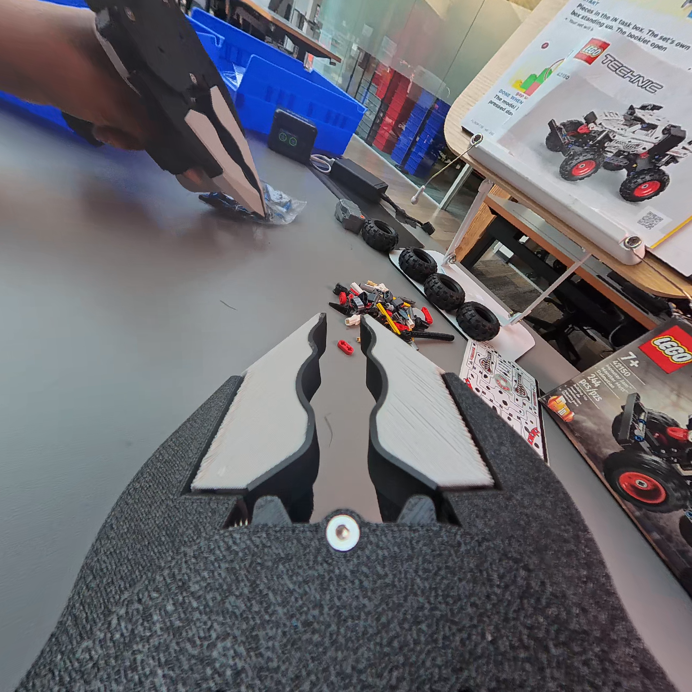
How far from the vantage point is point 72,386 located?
0.493 feet

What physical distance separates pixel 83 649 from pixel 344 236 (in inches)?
16.40

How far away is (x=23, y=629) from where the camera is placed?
98 mm

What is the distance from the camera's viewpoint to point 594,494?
269 millimetres

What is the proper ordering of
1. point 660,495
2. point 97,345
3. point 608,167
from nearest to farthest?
point 97,345, point 660,495, point 608,167

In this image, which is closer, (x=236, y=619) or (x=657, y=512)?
(x=236, y=619)

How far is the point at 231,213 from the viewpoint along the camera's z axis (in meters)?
0.323

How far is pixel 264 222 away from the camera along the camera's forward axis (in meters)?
0.338

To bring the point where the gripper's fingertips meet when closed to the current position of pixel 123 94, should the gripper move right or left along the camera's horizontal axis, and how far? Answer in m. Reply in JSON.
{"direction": "left", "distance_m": 0.160}

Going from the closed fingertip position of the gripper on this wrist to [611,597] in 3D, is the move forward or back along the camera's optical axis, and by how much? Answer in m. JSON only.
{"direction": "back", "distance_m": 0.105}

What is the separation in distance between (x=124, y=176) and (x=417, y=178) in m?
5.043

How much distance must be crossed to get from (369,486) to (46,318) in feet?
0.705

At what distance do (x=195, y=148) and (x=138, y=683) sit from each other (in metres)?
0.275

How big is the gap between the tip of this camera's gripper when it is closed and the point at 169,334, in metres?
0.125

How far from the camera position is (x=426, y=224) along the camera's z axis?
0.568 meters

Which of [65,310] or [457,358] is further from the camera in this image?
[457,358]

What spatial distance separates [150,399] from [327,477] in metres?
0.111

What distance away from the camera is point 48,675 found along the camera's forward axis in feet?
0.131

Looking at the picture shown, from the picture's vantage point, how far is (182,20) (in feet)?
0.678

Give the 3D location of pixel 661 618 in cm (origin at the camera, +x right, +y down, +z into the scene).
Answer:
(22.9, 19.7, 21.0)

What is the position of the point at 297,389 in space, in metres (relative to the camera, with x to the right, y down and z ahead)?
(-0.015, 0.013, 0.089)

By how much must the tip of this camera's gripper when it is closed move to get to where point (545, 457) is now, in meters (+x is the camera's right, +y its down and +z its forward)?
(0.189, 0.120, 0.122)

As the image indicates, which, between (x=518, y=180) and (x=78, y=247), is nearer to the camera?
(x=78, y=247)

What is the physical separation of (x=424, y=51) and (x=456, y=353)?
5116mm

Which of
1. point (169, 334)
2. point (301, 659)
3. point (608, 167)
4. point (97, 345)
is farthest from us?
point (608, 167)

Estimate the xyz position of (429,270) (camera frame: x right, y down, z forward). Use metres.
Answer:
(0.111, -0.100, 0.387)

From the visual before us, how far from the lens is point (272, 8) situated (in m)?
3.320
